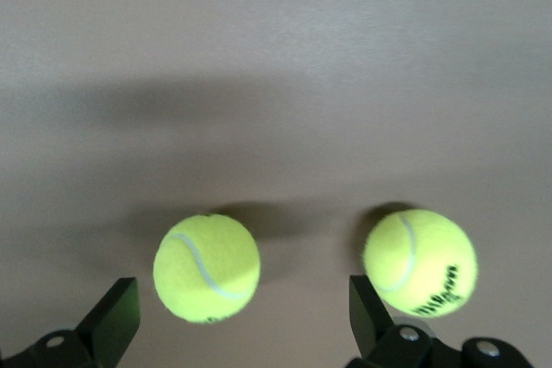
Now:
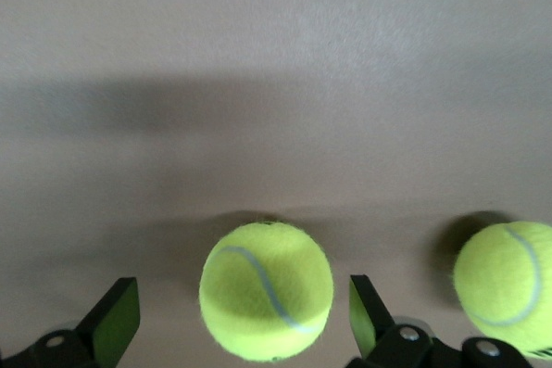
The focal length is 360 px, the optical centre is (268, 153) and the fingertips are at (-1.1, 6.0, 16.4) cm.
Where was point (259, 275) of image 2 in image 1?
[194, 256]
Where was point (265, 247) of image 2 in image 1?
[200, 234]
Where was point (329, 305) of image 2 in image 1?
[256, 279]
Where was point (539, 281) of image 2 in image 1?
[414, 255]
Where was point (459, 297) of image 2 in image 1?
[367, 271]
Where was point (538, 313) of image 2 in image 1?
[412, 280]
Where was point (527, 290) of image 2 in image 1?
[406, 263]
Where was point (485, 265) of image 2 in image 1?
[381, 245]
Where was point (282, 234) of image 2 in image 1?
[215, 223]
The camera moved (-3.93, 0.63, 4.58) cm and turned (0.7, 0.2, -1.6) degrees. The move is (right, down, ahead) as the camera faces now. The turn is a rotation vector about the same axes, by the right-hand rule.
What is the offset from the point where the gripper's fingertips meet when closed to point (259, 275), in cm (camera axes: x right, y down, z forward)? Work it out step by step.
In image 1: (194, 256)
Lens distortion: small
With the camera's turn undone = (194, 256) rotated by (-0.7, -0.2, 1.6) degrees = (190, 259)
Shift in x = 190 - 259 = -69 px
Pixels from centre = 190 - 268 = -78 px
Depth = (focal length × move right - pixels from centre × move ahead) / shift = (360 × (-3.93) - (-78) × 4.58) / (-69) = (-1414.8 - (-357.24)) / (-69) = -1057.56 / (-69) = 15.3 cm
Right of the camera = (x - centre x) × depth / focal length = (259 - 268) × 15.3 / 360 = -0.4 cm
Down from the camera = (y - centre y) × depth / focal length = (275 - 153) × 15.3 / 360 = 5.2 cm
From the fingertips = (right, down, depth) - fingertips = (-0.4, 5.2, 15.3) - (-1.1, 6.0, 16.4) = (0.7, -0.8, -1.1) cm
Is that point where the fingertips would close? yes
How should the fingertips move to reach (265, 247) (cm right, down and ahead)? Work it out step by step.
In image 1: (200, 234)
Lens distortion: small
With the camera's turn undone = (200, 234) rotated by (-0.7, -0.2, 1.6) degrees = (196, 237)
Shift in x = 196 - 265 = -69 px
Pixels from centre = 196 - 268 = -72 px
Depth = (focal length × move right - pixels from centre × move ahead) / shift = (360 × (-3.93) - (-72) × 4.58) / (-69) = (-1414.8 - (-329.76)) / (-69) = -1085.04 / (-69) = 15.7 cm
Right of the camera = (x - centre x) × depth / focal length = (265 - 268) × 15.7 / 360 = -0.1 cm
Down from the camera = (y - centre y) × depth / focal length = (247 - 153) × 15.7 / 360 = 4.1 cm
From the fingertips = (right, down, depth) - fingertips = (-0.1, 4.1, 15.7) - (-1.1, 6.0, 16.4) = (1.0, -1.9, -0.7) cm
Is that point where the fingertips would close? no
